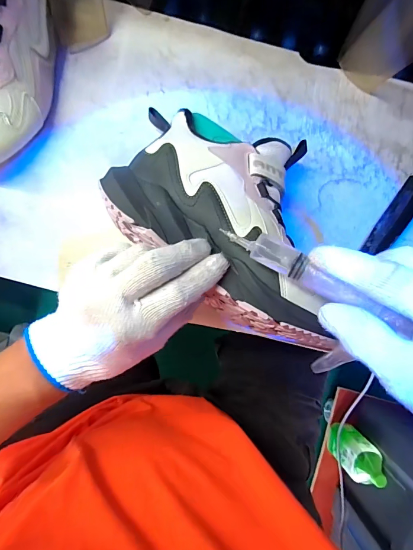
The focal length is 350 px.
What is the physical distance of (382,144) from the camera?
1.246ft

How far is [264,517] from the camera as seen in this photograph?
1.011 feet

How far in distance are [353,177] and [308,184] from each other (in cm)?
5.0

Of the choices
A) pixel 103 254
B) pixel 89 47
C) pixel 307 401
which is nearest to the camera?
pixel 103 254

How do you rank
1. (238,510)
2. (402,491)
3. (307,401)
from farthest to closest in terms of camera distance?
(402,491) → (307,401) → (238,510)

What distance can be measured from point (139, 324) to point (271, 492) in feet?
0.706

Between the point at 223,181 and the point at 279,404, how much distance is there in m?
0.347

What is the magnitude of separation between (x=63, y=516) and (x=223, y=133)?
35.4 centimetres

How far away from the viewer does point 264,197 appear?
12.12 inches

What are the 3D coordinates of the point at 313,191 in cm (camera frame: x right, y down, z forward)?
(11.5, -9.0, 37.8)

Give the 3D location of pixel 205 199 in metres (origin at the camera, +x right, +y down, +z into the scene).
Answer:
(-0.001, -0.064, 0.295)

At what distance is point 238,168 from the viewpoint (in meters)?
0.306

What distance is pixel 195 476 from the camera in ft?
1.155

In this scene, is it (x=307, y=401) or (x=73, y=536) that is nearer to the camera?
(x=73, y=536)

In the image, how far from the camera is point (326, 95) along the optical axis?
0.373 m

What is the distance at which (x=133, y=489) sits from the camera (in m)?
0.327

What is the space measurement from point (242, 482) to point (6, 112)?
410 millimetres

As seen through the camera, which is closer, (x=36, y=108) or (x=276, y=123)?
(x=36, y=108)

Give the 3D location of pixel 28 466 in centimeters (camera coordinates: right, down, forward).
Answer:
(-21.0, 22.7, 41.6)

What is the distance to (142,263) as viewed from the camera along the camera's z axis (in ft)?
0.822

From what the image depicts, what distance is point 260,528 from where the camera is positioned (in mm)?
300

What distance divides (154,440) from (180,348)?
0.243 metres
